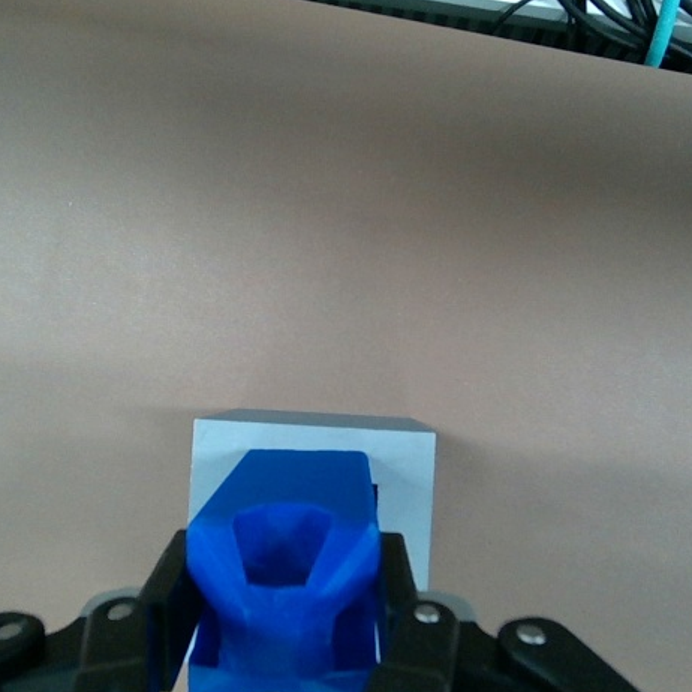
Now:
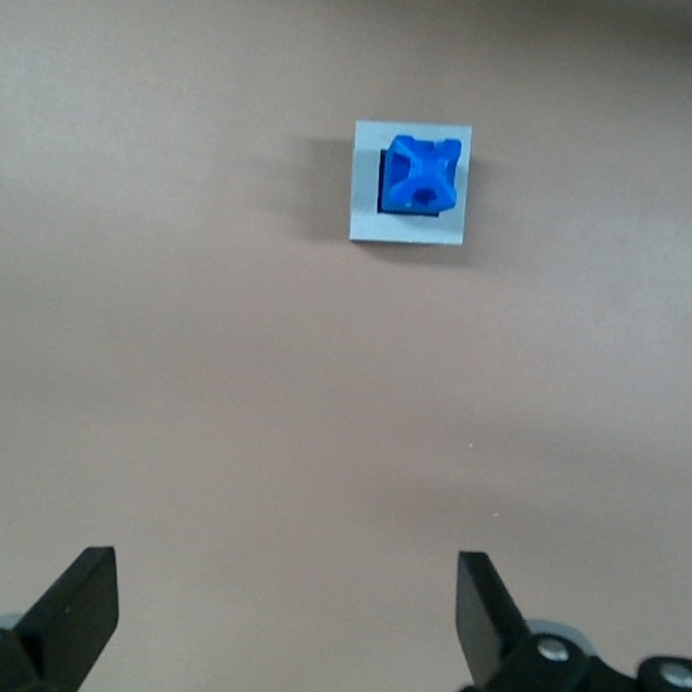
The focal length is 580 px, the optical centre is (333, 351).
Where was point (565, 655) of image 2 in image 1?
on the gripper
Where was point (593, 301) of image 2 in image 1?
out of view
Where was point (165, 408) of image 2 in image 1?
out of view
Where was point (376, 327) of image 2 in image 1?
out of view
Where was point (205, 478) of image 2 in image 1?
out of view
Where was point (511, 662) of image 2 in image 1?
on the gripper
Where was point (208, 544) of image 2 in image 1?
out of view
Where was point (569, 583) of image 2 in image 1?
out of view
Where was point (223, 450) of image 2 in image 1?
out of view
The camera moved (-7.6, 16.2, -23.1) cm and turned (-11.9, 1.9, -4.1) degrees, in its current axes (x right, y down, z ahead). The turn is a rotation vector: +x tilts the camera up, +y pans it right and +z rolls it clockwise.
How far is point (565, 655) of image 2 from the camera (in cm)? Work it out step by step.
Same point in image 1: it moves with the camera, so can't triangulate
Depth ~ 9.2 cm
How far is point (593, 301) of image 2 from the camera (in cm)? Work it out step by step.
Same point in image 1: out of view, so can't triangulate
Depth ~ 55.1 cm
